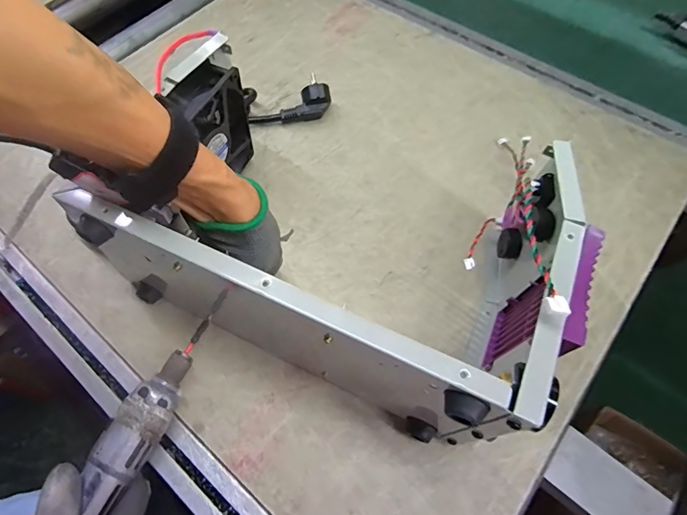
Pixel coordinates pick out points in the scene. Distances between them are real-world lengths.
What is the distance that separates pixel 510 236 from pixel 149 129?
0.326m

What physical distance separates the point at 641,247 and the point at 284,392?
0.406 m

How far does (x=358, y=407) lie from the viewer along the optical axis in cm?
37.5

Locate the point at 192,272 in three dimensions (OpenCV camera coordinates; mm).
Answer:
(-150, 15, 399)

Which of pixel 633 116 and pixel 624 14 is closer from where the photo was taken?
pixel 633 116

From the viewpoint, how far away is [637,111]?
57.9cm

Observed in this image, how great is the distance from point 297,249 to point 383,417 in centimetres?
18.8

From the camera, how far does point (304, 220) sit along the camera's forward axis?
0.465 metres

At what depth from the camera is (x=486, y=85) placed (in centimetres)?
57.5

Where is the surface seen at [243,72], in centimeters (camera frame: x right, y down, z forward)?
(-14.1, -26.0, 57.1)

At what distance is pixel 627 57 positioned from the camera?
0.636 meters

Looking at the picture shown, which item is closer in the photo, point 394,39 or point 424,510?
point 424,510

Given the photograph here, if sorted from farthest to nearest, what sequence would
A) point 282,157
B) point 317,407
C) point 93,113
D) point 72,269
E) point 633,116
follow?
point 633,116, point 282,157, point 72,269, point 317,407, point 93,113

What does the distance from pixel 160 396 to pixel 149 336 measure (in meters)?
0.082

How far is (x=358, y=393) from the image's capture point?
0.382 meters

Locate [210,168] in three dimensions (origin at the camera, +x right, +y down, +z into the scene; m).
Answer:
(-0.087, -0.058, 0.263)

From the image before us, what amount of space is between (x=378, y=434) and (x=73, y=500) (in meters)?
0.236

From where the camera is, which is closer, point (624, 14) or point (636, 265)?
point (636, 265)

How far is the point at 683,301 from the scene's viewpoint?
4.847ft

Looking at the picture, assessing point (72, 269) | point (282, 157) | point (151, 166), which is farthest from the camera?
point (282, 157)

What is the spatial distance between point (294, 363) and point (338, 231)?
0.153 meters

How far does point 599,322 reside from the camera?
0.433 meters

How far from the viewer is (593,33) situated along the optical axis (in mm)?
656
